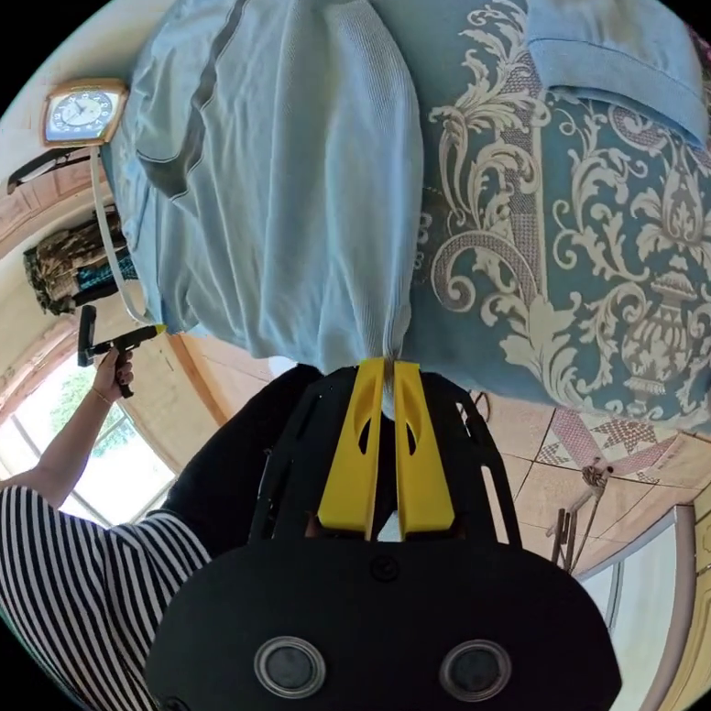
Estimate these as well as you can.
1. Is the surface at (x=254, y=382) more in the foreground than the surface at (x=260, y=189)? Format: JSON
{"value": false}
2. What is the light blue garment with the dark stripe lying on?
A blue patterned bedspread
3. What distance separates the bedspread at (x=585, y=226) from the camera? Answer in cm. Format: JSON
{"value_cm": 12.6}
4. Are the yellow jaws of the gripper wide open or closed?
The gripper is closed or nearly closed.
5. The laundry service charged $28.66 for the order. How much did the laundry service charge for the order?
$28.66
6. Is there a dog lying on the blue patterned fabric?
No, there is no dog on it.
7. Which one is closer up, the surface at (x=559, y=445) or the surface at (x=249, y=160)? Format: JSON
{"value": "surface at (x=249, y=160)"}
8. Say which is nearer to the lens: the surface at (x=563, y=486) or the surface at (x=189, y=445). Format: JSON
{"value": "surface at (x=563, y=486)"}
